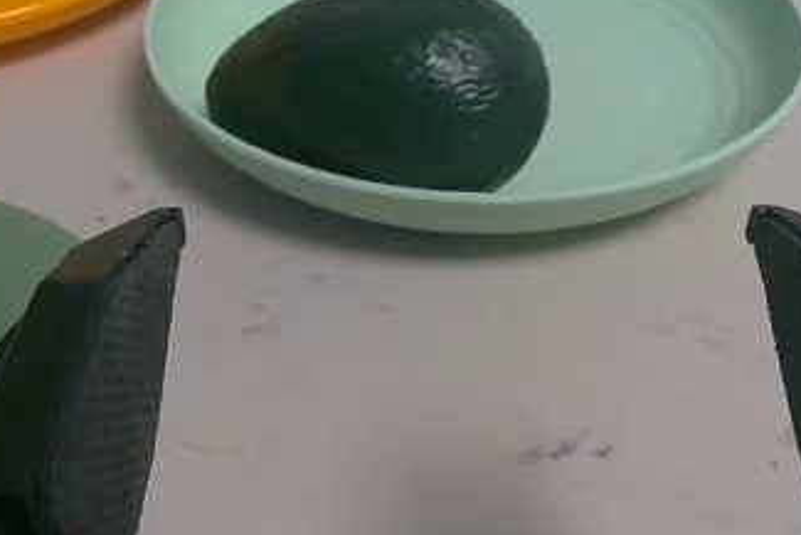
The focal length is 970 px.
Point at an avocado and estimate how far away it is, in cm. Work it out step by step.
Location: (395, 80)
Edges: (220, 58), (548, 99)
Size in the image = sqrt((548 - 220)^2 + (99 - 58)^2) = 331 px
Physical size ≈ 8.5 cm
Distance from the camera = focal length * physical size / size in the image = 970 * 8.5 / 331 = 24.9 cm
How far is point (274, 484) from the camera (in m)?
0.196
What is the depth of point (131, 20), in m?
0.341
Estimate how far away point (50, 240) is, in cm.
24.5
